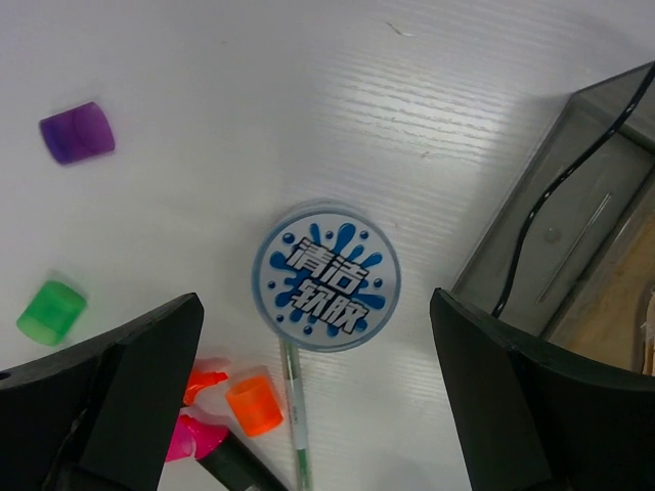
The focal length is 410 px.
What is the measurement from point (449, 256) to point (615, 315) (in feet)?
0.36

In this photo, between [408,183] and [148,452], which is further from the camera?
[408,183]

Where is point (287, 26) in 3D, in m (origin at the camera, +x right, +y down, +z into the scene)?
(-0.023, -0.121, 0.218)

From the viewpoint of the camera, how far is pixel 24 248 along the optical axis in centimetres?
23.5

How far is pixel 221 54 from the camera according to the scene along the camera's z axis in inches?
8.64

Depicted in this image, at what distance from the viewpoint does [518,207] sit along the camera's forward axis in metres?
0.24

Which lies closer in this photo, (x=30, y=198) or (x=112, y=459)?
(x=112, y=459)

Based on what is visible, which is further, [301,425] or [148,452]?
[301,425]

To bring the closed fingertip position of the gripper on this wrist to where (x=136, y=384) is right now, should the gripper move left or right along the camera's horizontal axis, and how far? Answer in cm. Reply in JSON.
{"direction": "left", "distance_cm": 4.2}

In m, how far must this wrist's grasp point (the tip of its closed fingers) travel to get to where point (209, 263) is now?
0.11

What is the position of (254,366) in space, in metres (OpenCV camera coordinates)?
(-0.047, 0.074, 0.252)

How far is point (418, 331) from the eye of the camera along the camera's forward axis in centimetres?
25.1

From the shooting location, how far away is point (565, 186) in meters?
0.23

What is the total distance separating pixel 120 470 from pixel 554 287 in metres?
0.24

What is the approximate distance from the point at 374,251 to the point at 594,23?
0.613 ft

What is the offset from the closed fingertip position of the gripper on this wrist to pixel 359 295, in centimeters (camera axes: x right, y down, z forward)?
(1.8, 0.1, 2.5)

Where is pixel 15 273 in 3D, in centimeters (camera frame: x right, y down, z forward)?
(-18.6, 1.5, 23.8)

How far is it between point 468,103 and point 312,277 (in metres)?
0.14

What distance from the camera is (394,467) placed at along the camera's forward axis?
267 millimetres

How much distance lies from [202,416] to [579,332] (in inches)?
9.53

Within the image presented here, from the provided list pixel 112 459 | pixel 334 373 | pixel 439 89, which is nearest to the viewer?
pixel 112 459

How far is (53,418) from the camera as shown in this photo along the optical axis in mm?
70

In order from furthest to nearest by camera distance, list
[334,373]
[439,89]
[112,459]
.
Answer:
[334,373], [439,89], [112,459]

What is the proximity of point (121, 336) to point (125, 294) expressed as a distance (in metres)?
0.16

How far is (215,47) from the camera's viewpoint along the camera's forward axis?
0.718 feet

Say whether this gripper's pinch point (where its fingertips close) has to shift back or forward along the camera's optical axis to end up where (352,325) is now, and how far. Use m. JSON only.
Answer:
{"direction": "forward", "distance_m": 0.027}

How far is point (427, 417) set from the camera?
262 mm
